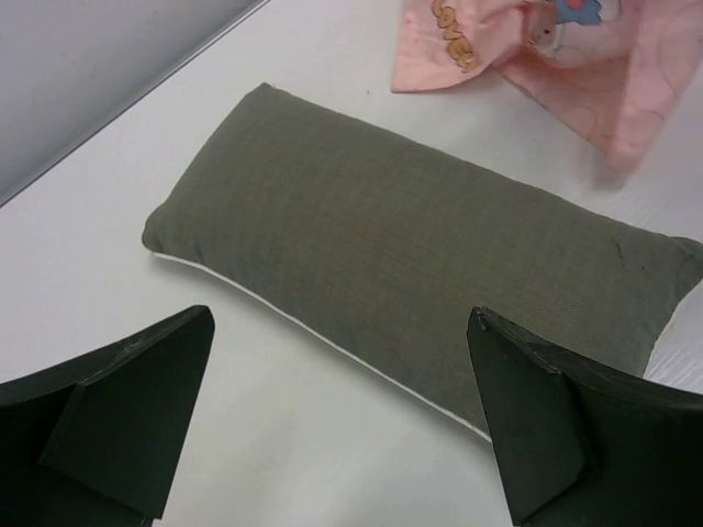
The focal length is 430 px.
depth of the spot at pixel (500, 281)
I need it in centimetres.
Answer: 24.4 cm.
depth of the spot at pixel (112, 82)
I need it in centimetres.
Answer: 47.3 cm.
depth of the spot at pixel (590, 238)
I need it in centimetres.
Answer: 24.6 cm.
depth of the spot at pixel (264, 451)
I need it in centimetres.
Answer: 29.3 cm.
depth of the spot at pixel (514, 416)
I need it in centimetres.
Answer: 10.7 cm.
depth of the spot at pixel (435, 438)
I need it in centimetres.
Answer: 27.4 cm.
